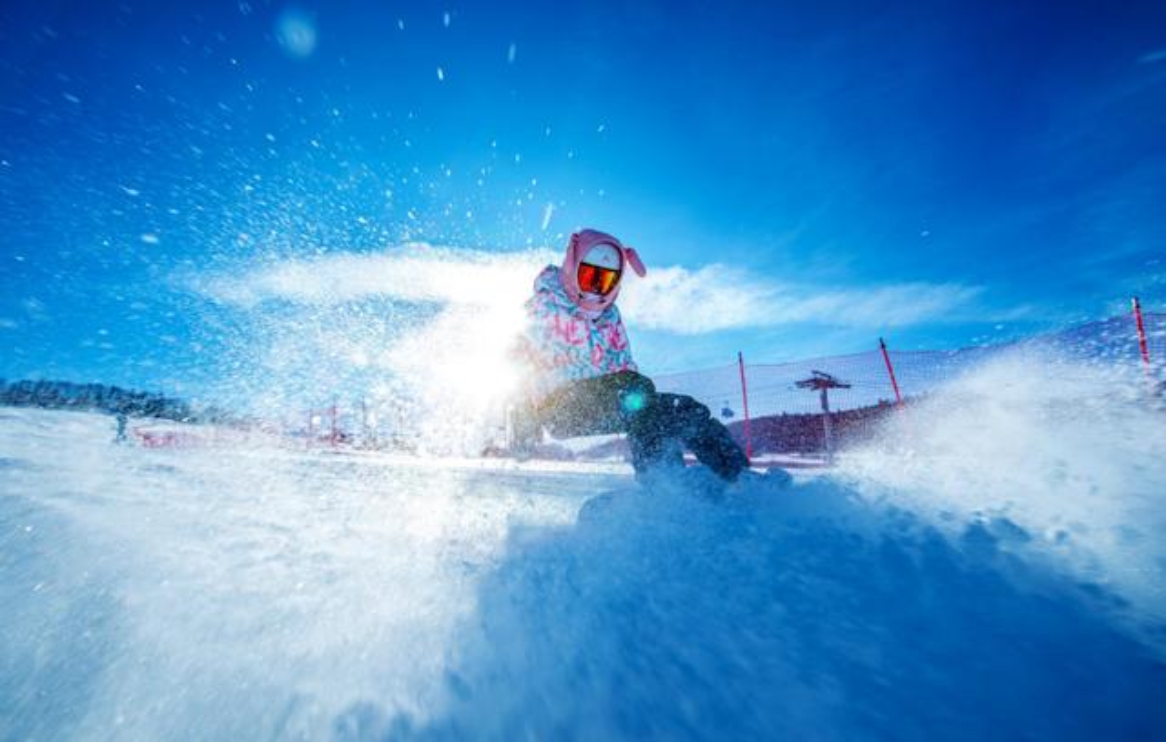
Is the colorful patterned jacket near [569, 338] more than 0.8 feet in width? Reply YES or NO.
Answer:
YES
For the snowboarder near [607, 367] and the dark snow pants near [644, 422], whose distance to the camera is larger?
Answer:
the snowboarder
Next, the distance between the dark snow pants near [644, 422] and the colorful patterned jacket near [569, 338]. Use feet. Roughly is fine.
Answer:
around 2 feet
